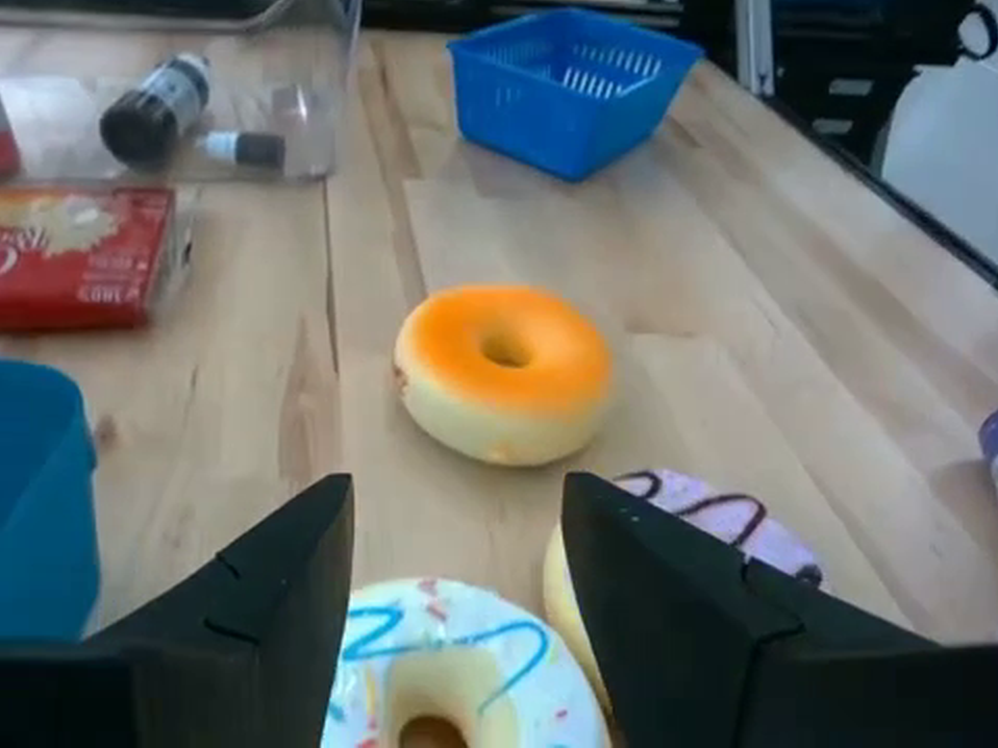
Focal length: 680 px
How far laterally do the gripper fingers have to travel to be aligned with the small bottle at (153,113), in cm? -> Roughly 14 centimetres left for the small bottle at (153,113).
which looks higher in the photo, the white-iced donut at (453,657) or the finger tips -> The finger tips are higher in the photo.
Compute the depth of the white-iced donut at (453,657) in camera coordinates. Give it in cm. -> Maybe 16 centimetres.
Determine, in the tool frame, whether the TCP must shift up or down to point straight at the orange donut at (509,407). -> For pointing at the orange donut at (509,407), the required vertical shift in the gripper's own frame is down.
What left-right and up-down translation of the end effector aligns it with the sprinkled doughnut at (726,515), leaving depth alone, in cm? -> Shift 9 centimetres right and 5 centimetres down.
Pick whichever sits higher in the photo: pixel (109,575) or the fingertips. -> The fingertips are higher in the photo.
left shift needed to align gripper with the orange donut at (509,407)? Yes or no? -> No
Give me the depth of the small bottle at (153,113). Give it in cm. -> 34 centimetres from the camera.
